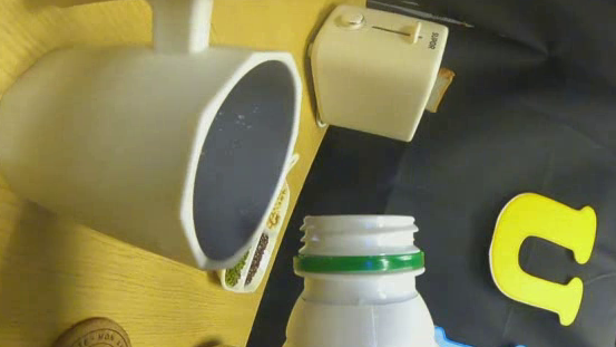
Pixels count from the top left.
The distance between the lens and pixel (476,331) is 0.579 metres.
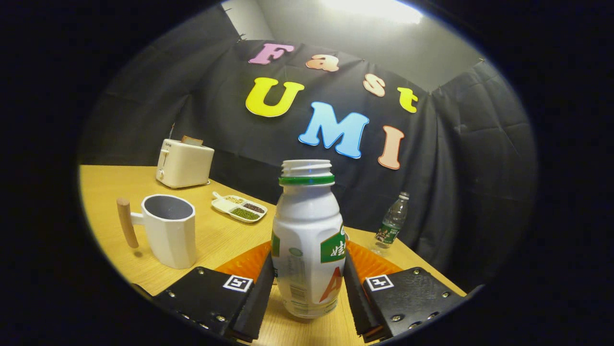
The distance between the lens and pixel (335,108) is 0.700 metres.
